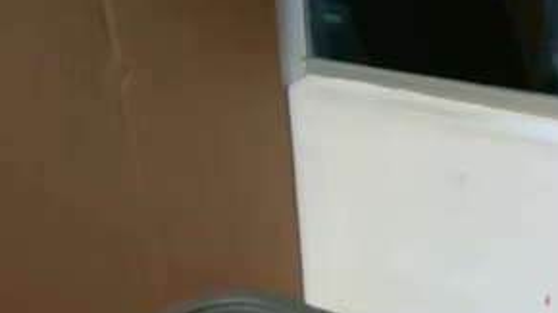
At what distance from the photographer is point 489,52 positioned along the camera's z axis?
64.1cm

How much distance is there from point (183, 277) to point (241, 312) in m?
0.238

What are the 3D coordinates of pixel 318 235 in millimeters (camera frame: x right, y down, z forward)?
(55, 105, 840)

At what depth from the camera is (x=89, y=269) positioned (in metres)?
0.630

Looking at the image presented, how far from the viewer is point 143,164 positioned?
2.138 ft

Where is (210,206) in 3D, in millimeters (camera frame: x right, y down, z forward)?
(-74, 57, 731)

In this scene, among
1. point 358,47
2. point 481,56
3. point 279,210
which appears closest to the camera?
point 481,56

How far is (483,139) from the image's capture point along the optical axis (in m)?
0.623

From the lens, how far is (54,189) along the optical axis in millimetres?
588

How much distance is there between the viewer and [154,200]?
0.671 m

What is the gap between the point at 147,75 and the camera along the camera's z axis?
632 mm

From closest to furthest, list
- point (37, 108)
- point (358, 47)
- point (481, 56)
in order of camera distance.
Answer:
point (37, 108) → point (481, 56) → point (358, 47)

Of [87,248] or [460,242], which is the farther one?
[460,242]

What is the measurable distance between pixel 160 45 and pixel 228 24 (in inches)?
3.60

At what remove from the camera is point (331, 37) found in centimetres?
78.4

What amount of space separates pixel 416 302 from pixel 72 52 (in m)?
0.479

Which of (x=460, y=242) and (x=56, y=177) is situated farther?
(x=460, y=242)

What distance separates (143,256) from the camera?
2.217 ft

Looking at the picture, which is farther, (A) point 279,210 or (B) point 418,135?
(A) point 279,210

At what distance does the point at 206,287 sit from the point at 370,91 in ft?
0.979

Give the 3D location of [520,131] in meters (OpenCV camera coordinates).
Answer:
(0.240, -0.025, 0.593)

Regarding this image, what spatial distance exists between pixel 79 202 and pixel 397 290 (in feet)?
1.281

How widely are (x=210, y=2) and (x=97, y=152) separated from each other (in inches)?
7.64
